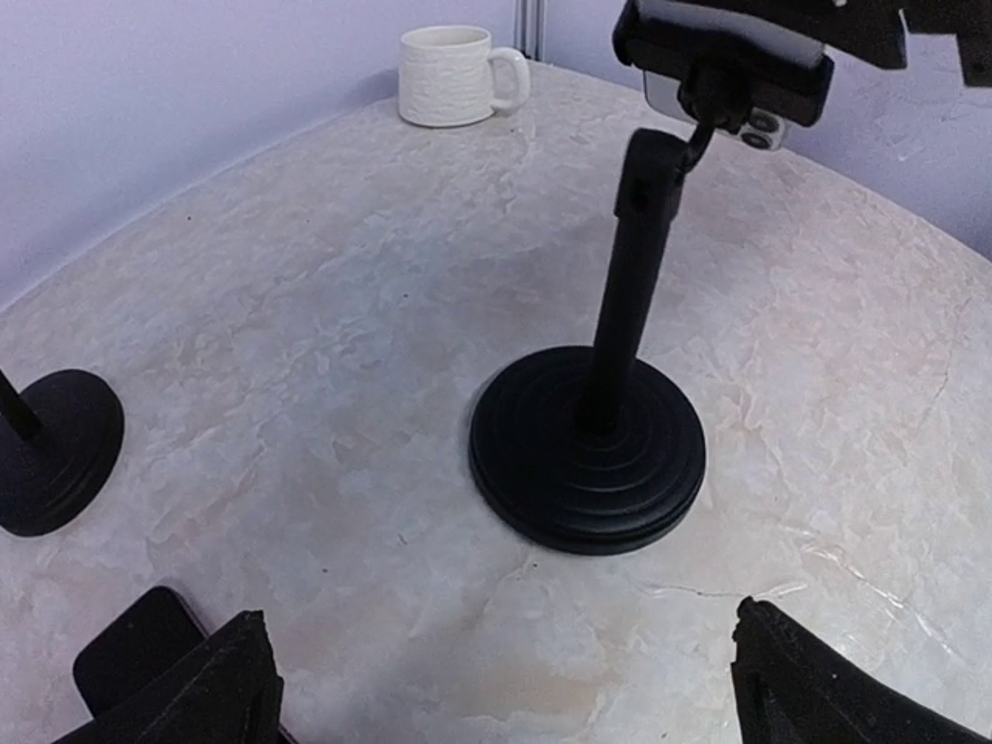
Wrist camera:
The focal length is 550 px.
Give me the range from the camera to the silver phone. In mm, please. 137mm
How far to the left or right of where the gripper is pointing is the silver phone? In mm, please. right: 78mm
